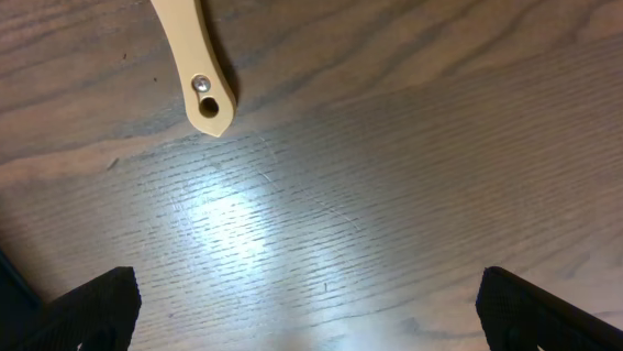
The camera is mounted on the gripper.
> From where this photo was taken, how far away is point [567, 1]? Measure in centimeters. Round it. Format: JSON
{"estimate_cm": 19}
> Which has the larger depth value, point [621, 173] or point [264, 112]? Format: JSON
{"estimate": "point [621, 173]"}
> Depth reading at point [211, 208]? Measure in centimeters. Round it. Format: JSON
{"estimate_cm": 23}
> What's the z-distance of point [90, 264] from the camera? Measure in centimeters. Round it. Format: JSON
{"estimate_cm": 24}
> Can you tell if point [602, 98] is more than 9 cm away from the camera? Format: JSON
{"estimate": true}
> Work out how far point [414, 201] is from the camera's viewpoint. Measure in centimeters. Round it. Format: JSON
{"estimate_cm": 24}
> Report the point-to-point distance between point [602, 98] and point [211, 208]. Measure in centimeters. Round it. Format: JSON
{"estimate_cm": 25}
